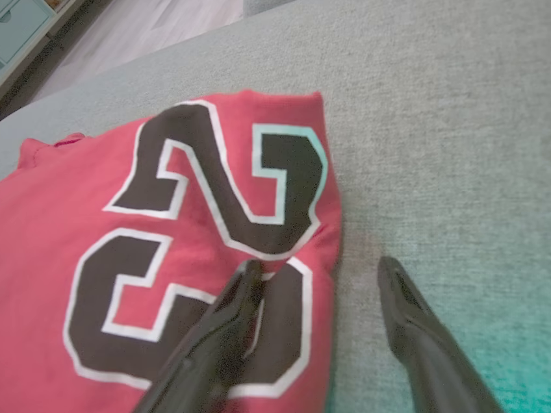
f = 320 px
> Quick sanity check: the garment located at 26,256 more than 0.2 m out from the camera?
no
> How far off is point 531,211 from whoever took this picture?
About 0.084 m.
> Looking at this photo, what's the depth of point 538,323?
I'd estimate 0.069 m.
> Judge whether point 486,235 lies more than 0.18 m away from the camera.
no
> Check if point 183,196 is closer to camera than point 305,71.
yes
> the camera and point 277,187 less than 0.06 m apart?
no
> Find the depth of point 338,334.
It's roughly 0.092 m from the lens.
